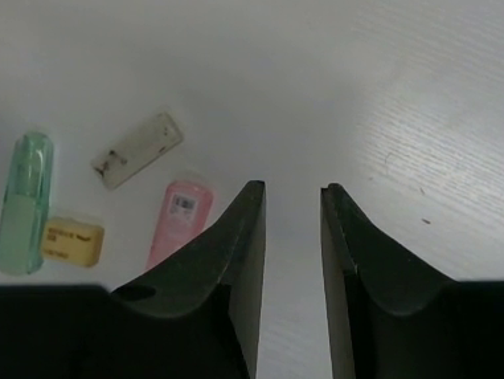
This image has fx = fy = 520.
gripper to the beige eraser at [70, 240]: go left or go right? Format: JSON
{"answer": "left"}
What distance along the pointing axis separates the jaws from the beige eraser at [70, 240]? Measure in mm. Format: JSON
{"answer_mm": 66}
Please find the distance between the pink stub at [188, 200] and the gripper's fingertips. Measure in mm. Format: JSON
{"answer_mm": 168}
